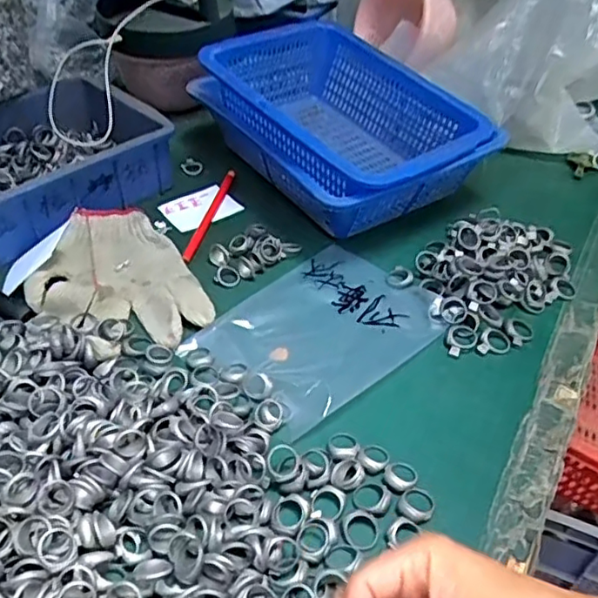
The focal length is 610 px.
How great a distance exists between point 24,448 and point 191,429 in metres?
0.11

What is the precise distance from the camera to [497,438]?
438 millimetres

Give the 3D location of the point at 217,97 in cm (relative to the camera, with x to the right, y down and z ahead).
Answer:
(-8.9, -21.8, 66.9)

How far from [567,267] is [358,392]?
26.4 cm

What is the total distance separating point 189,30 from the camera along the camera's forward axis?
0.79 metres

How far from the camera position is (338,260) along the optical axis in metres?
0.59

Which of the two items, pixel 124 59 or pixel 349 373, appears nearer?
pixel 349 373

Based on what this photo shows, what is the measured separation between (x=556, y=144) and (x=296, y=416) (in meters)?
0.51

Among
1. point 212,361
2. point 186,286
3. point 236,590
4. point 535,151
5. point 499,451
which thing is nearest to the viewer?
point 236,590

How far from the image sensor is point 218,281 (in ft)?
1.84

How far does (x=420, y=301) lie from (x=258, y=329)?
0.15 metres

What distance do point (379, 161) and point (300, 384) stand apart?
1.138 feet

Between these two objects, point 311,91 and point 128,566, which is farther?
point 311,91

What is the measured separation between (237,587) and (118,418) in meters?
0.15

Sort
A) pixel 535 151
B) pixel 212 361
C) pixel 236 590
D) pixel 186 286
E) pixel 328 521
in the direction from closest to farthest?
pixel 236 590, pixel 328 521, pixel 212 361, pixel 186 286, pixel 535 151

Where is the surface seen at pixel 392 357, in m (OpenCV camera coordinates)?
(0.075, 0.047, 0.489)

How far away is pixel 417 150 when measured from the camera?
2.264ft

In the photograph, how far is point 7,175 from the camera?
643 millimetres

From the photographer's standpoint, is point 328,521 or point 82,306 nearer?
point 328,521

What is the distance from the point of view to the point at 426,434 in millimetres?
436

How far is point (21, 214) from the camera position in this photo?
0.56 metres

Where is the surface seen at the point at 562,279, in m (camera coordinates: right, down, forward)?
(0.245, -0.018, 0.563)

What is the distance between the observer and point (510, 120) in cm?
74.9
